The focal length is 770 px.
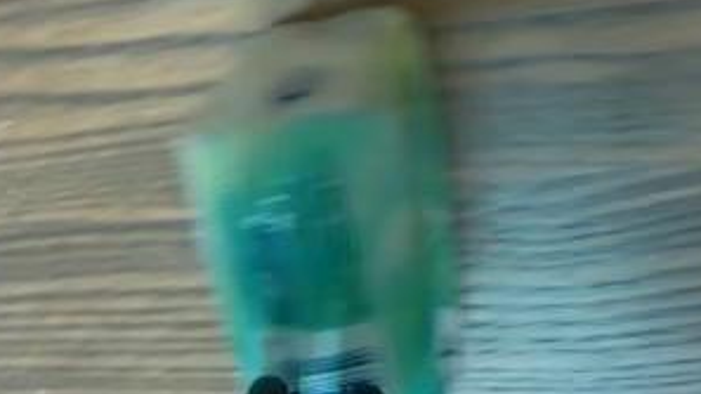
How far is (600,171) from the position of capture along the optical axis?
134 millimetres

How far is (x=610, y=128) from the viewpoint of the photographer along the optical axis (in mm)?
130

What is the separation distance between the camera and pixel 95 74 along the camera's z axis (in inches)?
5.72

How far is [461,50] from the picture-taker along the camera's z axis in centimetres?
12.9

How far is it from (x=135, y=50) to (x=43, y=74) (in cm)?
2.1

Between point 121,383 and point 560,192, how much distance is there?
11.1cm

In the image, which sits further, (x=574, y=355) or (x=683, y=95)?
(x=574, y=355)

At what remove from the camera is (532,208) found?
0.140 metres

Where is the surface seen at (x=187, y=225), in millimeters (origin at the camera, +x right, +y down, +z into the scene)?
(-33, 6, 157)

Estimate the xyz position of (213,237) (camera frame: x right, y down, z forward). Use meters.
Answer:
(-0.028, 0.008, 0.157)

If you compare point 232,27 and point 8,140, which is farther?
point 8,140

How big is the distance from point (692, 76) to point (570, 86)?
1.9cm

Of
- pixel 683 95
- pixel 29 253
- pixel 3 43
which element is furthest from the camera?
pixel 29 253

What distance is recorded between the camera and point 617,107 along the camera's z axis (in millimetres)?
128

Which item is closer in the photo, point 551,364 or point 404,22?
point 404,22

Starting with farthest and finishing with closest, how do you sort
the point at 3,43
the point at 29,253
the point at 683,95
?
the point at 29,253
the point at 3,43
the point at 683,95

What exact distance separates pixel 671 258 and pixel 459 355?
0.046 meters

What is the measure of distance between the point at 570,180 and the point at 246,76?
0.199 feet

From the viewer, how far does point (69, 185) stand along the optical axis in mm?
159

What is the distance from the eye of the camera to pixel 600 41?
0.123m

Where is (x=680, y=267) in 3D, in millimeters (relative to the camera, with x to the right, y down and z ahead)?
(59, 13, 139)

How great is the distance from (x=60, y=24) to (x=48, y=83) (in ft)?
0.043

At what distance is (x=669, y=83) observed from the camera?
0.124 meters
